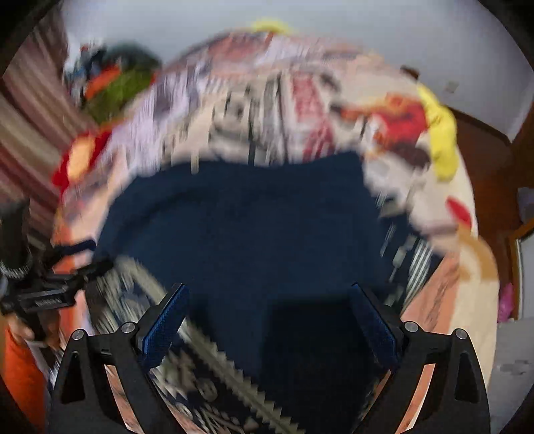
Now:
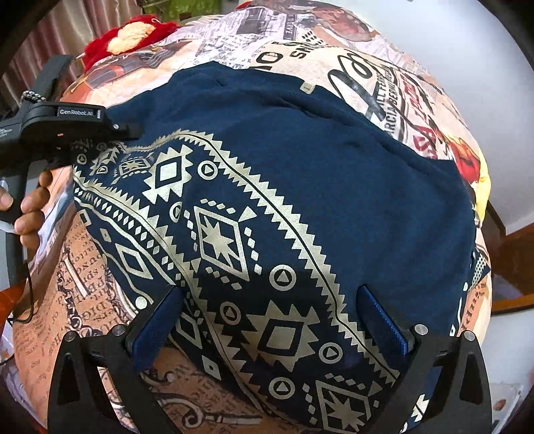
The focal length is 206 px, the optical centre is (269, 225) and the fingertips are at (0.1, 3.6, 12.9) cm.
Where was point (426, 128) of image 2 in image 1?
[320, 124]
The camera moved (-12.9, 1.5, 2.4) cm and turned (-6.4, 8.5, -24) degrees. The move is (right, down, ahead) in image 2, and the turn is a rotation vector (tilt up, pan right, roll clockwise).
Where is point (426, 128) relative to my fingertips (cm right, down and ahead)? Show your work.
Match in image 1: (320, 124)
Lens distortion: too large to triangulate
Depth ~ 18.5 cm
Right of the camera ~ 20.2 cm
Down from the camera ~ -12.5 cm
Offset = (right, down, depth) - fingertips = (20.2, -12.5, 18.5) - (0.1, 3.6, 12.9) = (20.1, -16.1, 5.6) cm
Between the fingers? no
